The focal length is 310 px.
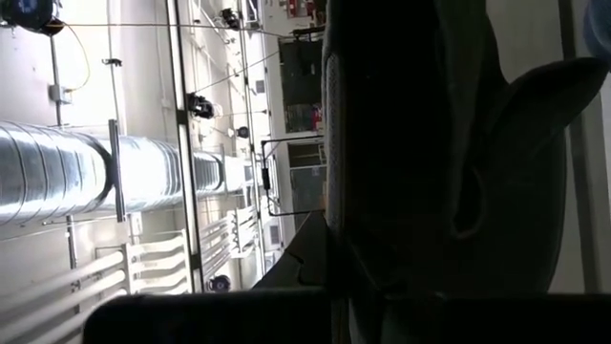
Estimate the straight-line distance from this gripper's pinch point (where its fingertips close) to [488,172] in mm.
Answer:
80

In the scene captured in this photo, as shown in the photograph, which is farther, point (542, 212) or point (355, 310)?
point (542, 212)

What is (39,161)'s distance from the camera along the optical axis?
146.2 centimetres

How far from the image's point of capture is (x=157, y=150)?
2461 millimetres

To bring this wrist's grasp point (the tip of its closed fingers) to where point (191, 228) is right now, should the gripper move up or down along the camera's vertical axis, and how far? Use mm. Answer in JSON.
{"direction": "down", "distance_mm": 425}

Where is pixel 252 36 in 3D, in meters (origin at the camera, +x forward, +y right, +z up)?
(4.127, -0.745, 1.855)

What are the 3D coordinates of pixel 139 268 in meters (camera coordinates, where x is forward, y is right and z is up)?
(2.711, -1.487, -0.827)

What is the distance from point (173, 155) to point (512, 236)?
2827mm

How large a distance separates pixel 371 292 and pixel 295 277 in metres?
0.02

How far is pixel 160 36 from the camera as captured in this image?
310.4cm

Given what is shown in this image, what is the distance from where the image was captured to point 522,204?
145mm

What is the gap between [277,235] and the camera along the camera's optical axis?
169.39 inches

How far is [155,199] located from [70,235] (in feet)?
1.97

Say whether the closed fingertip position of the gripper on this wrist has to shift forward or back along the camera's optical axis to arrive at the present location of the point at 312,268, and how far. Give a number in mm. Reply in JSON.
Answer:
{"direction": "back", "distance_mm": 42}

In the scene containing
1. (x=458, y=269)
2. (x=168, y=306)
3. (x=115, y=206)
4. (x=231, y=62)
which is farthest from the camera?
(x=231, y=62)

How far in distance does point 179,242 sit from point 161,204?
1.272 ft

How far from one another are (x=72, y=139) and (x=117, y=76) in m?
1.11

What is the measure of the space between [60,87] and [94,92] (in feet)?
0.90

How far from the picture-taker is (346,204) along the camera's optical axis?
98mm

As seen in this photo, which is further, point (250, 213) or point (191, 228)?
point (250, 213)

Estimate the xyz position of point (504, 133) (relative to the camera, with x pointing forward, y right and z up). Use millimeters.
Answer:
(139, 89, 19)

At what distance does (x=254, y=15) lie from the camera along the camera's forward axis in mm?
4109

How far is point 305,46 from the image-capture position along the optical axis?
3.54 metres

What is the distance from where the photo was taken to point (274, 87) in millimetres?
4030

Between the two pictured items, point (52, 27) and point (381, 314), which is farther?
point (52, 27)

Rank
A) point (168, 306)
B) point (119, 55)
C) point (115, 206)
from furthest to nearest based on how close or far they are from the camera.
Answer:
point (119, 55)
point (115, 206)
point (168, 306)

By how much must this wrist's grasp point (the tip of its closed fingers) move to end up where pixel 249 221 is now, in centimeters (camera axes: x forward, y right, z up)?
(416.6, -81.8, -61.4)
